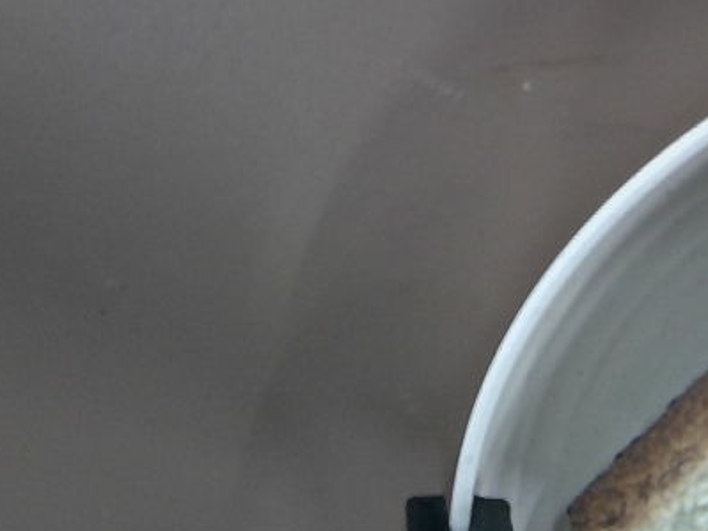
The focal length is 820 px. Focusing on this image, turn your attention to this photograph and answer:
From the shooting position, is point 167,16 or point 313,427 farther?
point 313,427

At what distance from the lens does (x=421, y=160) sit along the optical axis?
0.479 feet

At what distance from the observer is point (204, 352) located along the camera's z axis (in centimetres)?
15.8

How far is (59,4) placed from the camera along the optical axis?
13.6 cm

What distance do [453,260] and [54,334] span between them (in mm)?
76

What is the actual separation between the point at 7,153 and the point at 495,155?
3.34 inches

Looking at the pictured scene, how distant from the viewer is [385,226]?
150 millimetres

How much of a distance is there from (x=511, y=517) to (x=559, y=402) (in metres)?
0.024

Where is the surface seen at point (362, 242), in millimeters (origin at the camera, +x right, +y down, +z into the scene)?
(2, -4, 151)

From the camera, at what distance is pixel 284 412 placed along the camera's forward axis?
163 millimetres

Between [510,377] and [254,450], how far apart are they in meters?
0.053

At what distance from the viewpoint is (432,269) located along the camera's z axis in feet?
0.502

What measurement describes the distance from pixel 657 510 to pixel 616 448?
1.3 cm

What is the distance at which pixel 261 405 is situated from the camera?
0.162m

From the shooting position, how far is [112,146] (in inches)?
5.66

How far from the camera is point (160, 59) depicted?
0.139 meters

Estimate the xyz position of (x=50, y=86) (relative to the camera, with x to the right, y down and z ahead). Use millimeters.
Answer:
(-51, -30, 140)

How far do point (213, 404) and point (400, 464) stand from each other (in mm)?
40

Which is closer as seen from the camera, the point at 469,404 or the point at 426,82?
the point at 426,82

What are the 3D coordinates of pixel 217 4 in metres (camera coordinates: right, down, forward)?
(-0.022, -0.043, 0.136)
